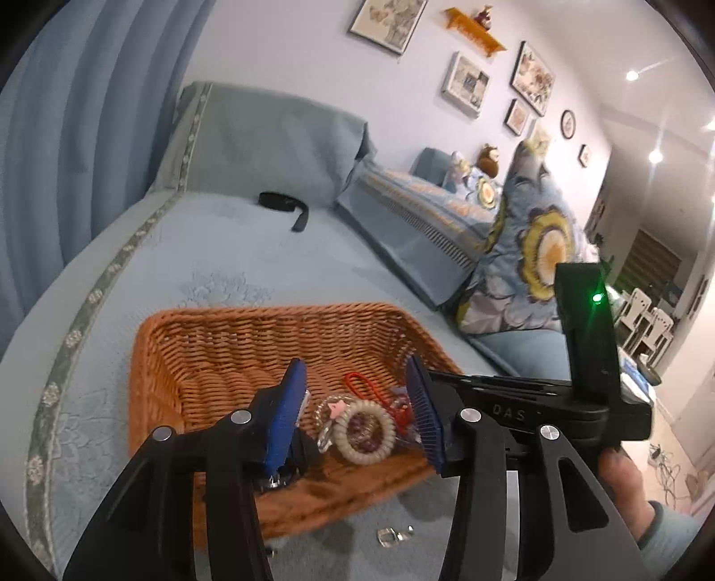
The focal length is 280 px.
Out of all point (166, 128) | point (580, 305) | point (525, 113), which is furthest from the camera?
point (525, 113)

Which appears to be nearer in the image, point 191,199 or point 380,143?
point 191,199

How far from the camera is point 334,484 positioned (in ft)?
0.478

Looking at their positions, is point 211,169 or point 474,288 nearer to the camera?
point 474,288

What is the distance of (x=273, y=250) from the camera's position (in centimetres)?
54.4

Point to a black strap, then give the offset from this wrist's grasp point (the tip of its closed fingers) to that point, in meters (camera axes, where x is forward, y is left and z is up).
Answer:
(286,204), offset (0.765, 0.244, 0.352)

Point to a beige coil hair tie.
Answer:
[367,429]

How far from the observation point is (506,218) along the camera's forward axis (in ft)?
1.399

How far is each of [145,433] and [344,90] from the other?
1.360 m

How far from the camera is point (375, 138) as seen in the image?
3.918ft

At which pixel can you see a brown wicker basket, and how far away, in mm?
(215, 353), 231 mm

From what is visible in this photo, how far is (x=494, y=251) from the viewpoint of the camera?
1.449 ft

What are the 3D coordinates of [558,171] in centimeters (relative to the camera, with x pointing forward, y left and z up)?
(175.2, -177.5, 109.0)

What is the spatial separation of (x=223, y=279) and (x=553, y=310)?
2.040ft

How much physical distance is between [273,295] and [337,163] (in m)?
0.826

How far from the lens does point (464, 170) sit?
3.789ft

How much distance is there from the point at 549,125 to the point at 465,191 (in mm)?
1332

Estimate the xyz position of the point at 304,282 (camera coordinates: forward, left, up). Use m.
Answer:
(0.464, 0.090, 0.022)

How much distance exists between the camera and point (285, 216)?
0.810 m

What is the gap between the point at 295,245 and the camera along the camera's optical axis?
60.0 centimetres
